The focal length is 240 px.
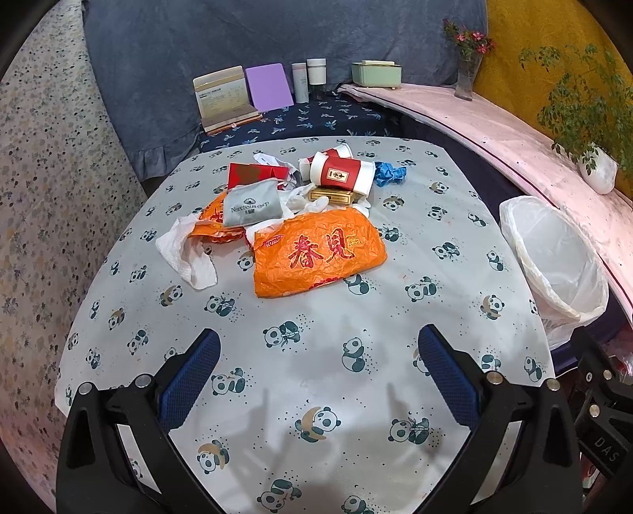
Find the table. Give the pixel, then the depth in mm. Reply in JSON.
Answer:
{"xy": [317, 375], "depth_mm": 196}

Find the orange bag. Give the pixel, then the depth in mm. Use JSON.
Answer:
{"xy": [319, 252], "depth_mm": 253}

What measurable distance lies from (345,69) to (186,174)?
2.815ft

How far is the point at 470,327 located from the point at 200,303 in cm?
29.5

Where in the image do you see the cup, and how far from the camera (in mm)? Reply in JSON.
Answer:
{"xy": [342, 173], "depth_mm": 304}

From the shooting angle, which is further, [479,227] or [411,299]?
[479,227]

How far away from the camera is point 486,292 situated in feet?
0.76

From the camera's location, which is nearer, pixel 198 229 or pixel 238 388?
pixel 238 388

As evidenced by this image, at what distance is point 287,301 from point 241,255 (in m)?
0.09

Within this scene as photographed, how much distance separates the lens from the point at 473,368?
7.0cm

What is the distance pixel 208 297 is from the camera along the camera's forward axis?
0.26m

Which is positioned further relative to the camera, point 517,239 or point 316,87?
point 316,87

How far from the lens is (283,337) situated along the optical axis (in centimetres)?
22.2

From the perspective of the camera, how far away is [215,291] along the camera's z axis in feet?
0.86

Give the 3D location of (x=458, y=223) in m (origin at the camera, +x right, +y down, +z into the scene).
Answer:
(0.200, -0.048, 0.304)

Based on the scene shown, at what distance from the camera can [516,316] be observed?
20.2 cm

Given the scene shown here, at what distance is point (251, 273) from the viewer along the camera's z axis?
0.28 meters

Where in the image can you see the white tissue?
[185,254]

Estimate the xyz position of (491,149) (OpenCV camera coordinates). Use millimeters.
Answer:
(401, -247, 414)

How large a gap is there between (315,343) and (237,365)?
0.08 meters

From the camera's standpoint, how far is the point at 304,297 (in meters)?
0.25
